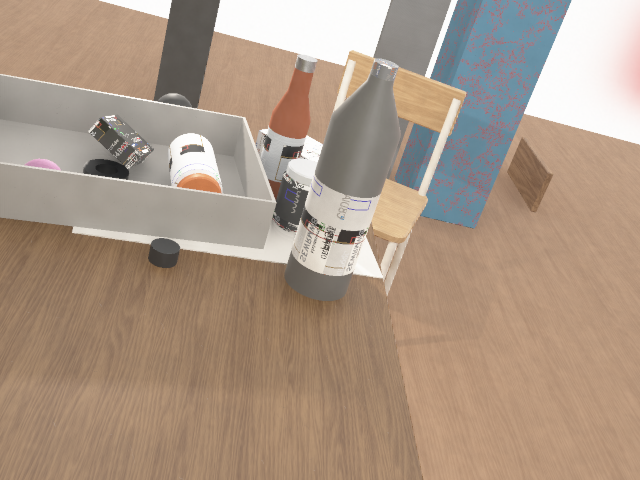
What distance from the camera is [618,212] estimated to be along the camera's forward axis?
4.531 m

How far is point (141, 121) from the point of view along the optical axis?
1.246 meters

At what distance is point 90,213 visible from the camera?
98.7 centimetres

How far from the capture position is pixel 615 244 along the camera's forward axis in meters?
4.075

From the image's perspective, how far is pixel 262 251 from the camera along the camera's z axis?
3.506 ft

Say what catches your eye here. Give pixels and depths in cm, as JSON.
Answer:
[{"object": "box", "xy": [121, 140], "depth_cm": 110.4}]

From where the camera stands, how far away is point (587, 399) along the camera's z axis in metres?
2.716

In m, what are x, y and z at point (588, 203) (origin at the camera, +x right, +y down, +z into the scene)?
(1.586, -0.216, 4.523)

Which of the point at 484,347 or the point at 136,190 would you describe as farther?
the point at 484,347

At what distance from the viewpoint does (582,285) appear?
3522mm

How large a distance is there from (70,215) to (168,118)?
1.073 feet

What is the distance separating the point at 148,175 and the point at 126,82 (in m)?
3.188

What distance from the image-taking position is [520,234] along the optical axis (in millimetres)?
3839

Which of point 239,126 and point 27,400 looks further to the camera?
point 239,126

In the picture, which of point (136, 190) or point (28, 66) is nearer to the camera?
point (136, 190)

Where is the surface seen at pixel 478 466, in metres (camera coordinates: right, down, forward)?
(0.466, 0.665, 2.250)

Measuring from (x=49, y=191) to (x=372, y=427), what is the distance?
0.494m

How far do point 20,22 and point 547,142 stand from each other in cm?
353.8
